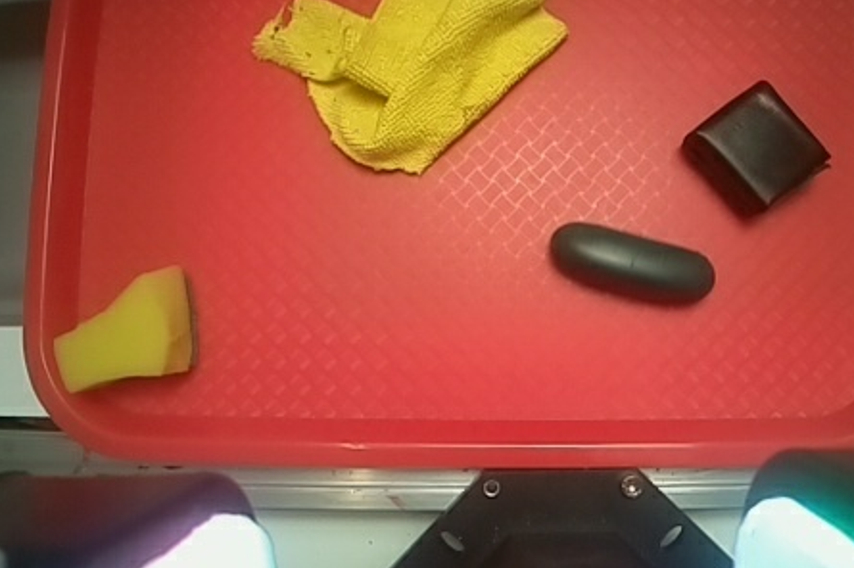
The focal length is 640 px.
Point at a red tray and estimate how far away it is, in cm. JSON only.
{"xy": [476, 403], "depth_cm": 29.5}
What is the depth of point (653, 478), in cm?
29.0
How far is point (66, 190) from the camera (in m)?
0.301
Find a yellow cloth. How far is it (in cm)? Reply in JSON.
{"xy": [415, 58], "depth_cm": 28.6}
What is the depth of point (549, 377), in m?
0.295
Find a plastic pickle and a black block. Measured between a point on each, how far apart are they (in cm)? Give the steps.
Plastic pickle: pixel (632, 263), depth ≈ 28.2 cm
Black block: pixel (757, 148), depth ≈ 27.8 cm
Difference across the image ≈ 7.5 cm
Depth difference = 28.2 - 27.8 = 0.4 cm
Total distance = √(difference across the image² + depth difference²) = √(7.5² + 0.4²) = 7.5 cm
